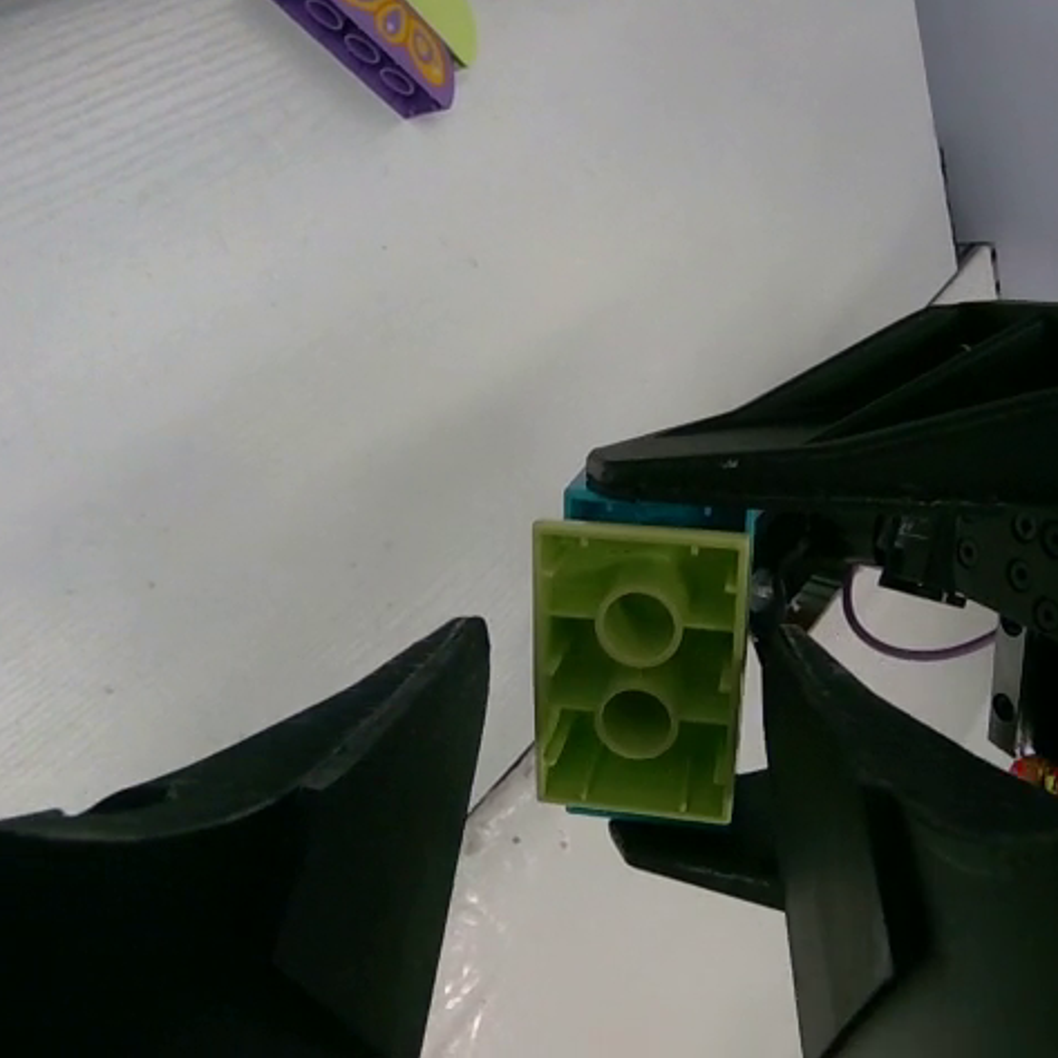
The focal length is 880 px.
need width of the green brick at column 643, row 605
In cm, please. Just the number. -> 3.1
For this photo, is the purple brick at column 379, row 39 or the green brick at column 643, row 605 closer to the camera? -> green brick
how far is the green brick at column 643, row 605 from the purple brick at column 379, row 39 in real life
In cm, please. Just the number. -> 26.1
